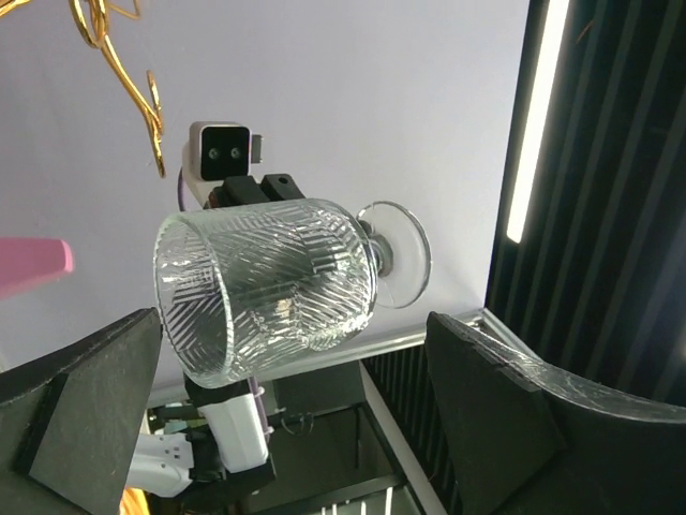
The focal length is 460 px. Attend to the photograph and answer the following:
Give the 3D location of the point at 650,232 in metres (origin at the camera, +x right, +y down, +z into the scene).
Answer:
(1.248, -0.103, 2.007)

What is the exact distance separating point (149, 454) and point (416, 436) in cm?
395.8

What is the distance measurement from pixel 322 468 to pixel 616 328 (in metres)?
3.093

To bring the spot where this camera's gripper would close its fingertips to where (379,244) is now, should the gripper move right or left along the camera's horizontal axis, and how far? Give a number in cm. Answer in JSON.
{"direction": "right", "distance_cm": 3.5}

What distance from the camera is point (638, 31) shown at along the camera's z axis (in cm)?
187.6

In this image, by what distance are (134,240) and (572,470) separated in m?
0.717

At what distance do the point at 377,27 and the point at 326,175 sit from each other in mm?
228

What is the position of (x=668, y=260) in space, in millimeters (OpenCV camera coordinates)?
(1283, 11, 1952)

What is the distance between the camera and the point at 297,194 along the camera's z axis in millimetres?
328

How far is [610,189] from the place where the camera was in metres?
2.169

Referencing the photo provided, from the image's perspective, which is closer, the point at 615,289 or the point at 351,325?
the point at 351,325

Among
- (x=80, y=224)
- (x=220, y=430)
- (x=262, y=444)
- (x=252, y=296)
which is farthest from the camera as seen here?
(x=80, y=224)

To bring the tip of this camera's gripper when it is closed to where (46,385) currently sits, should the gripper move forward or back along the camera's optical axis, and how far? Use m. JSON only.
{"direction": "back", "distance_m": 0.070}

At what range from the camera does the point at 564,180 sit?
2.316 m

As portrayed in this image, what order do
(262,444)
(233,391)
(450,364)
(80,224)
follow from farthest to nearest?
(80,224) → (262,444) → (233,391) → (450,364)

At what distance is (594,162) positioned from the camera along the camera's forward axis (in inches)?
83.82

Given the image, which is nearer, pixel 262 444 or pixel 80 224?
pixel 262 444

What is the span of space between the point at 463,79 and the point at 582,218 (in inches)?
69.40

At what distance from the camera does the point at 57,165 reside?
602 mm

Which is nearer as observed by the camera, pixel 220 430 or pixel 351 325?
pixel 351 325

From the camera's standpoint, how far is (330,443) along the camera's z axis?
4550 mm

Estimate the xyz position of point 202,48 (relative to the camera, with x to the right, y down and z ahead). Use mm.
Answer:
(-189, -279, 602)

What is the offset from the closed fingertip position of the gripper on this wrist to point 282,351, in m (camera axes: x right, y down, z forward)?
(-0.006, 0.018, 0.031)

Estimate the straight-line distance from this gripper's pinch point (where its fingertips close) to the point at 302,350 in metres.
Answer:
0.043

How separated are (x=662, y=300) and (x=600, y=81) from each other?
3.149ft

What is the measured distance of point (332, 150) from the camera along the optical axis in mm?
738

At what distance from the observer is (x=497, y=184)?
0.887 metres
